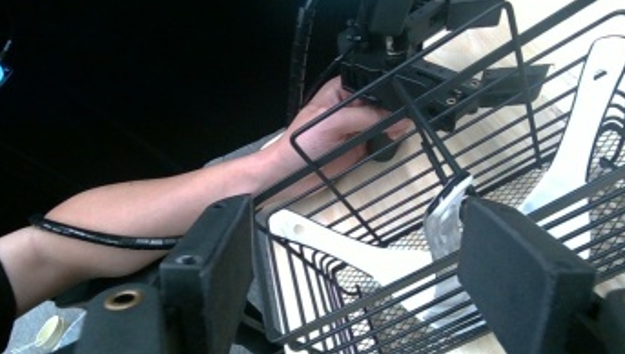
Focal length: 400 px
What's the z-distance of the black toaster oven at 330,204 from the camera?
black toaster oven not found
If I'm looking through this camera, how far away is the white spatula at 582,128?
7.4 inches
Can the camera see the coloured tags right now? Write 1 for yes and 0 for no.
0
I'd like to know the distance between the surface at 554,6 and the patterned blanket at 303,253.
not in this picture
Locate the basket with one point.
505,176
